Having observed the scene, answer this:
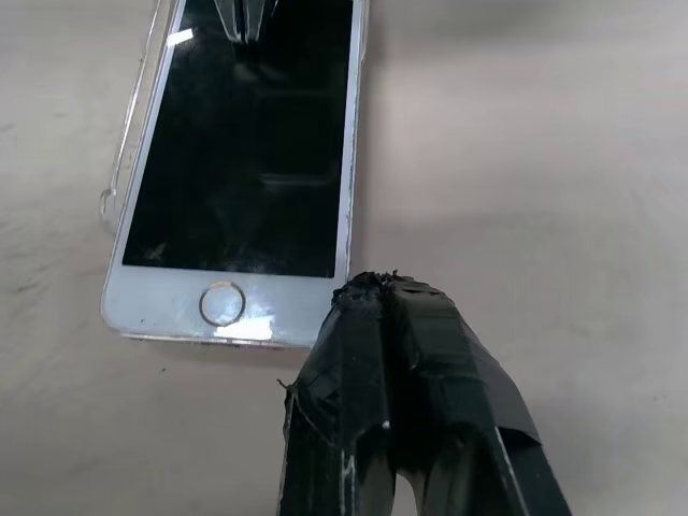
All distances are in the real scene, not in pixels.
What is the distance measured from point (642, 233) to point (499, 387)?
94mm

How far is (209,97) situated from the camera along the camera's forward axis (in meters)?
0.123

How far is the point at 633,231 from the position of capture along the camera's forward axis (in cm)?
12.3

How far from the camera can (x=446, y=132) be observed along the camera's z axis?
129 mm

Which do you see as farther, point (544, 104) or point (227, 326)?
point (544, 104)

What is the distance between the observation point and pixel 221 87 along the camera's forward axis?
124mm

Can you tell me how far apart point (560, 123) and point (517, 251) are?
1.89 inches

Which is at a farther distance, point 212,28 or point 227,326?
point 212,28

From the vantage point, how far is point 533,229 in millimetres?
122

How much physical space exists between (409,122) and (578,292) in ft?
0.228

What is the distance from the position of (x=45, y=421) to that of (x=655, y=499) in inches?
5.88

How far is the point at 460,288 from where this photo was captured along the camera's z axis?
115mm

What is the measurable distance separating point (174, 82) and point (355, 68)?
0.179 ft

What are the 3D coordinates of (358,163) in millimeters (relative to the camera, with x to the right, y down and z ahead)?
(5, -27, 122)

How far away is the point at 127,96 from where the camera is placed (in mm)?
129

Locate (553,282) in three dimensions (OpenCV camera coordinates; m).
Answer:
(0.059, 0.007, 0.117)

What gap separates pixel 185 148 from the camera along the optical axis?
0.392 ft

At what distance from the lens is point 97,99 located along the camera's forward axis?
5.06 inches

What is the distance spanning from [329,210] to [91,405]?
7.8 centimetres

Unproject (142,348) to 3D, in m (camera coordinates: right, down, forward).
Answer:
(-0.051, 0.023, 0.108)
